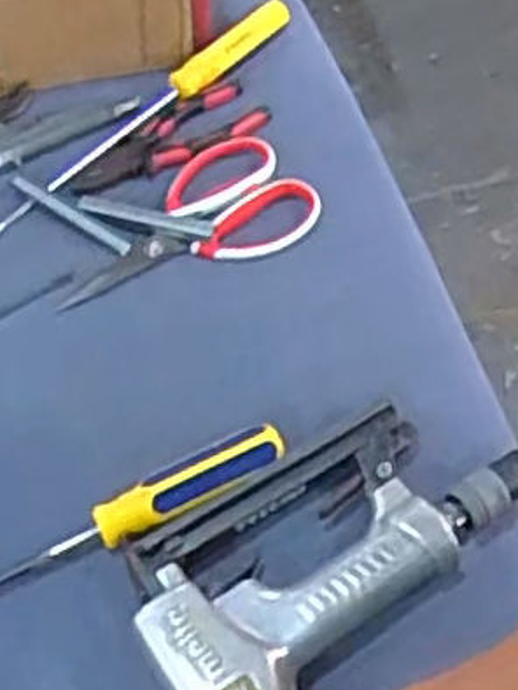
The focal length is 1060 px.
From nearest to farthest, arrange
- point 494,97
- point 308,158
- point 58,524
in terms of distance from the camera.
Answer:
point 58,524 < point 308,158 < point 494,97

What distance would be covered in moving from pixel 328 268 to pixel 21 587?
282 mm

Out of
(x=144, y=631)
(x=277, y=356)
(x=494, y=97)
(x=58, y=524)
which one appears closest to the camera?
(x=144, y=631)

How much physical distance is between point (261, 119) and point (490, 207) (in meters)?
0.996

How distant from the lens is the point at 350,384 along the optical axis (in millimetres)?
673

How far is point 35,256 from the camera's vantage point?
0.719m

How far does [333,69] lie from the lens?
2.667 feet

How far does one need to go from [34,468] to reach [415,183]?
1.208 metres

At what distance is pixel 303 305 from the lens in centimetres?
70.2

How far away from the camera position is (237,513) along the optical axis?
60.1 centimetres

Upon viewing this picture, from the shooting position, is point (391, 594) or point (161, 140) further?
point (161, 140)

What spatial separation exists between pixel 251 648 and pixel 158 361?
19.8 cm

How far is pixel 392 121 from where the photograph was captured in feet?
5.954

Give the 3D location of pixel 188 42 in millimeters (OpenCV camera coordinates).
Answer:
(-55, -235, 810)

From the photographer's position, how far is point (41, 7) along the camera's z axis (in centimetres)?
74.1

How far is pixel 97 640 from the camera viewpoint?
564 millimetres

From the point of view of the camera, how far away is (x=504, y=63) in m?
1.872

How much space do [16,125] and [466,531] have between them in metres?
0.436

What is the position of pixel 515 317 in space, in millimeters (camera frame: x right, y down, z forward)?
(378, -41, 1567)

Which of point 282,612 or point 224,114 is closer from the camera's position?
point 282,612

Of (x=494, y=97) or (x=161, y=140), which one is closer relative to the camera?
(x=161, y=140)

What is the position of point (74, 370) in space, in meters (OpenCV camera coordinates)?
(-0.115, 0.015, 0.662)

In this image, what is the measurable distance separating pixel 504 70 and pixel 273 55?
45.81 inches
